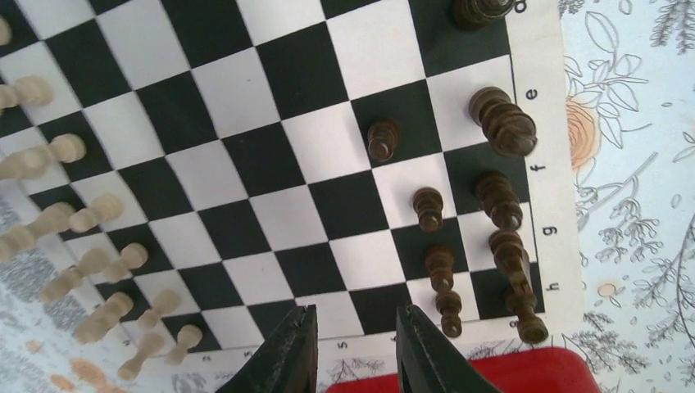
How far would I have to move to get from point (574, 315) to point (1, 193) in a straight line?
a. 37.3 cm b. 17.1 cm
a.
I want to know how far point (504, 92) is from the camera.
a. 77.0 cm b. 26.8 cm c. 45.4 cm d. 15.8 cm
d.
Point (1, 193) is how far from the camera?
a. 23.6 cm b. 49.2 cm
a.
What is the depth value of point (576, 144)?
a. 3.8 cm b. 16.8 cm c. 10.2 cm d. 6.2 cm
b.
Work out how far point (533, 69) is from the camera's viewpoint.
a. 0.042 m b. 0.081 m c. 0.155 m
c.
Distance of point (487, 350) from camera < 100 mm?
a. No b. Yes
a.
